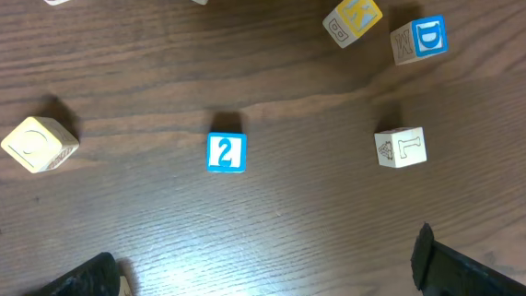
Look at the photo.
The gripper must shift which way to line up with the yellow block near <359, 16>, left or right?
That's right.
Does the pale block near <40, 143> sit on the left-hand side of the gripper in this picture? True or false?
true
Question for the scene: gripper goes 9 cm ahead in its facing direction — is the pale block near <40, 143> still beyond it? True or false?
true
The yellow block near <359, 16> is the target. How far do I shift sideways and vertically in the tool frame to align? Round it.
It's 8 cm to the right and 8 cm up.
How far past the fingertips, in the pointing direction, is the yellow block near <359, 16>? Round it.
Roughly 19 cm.
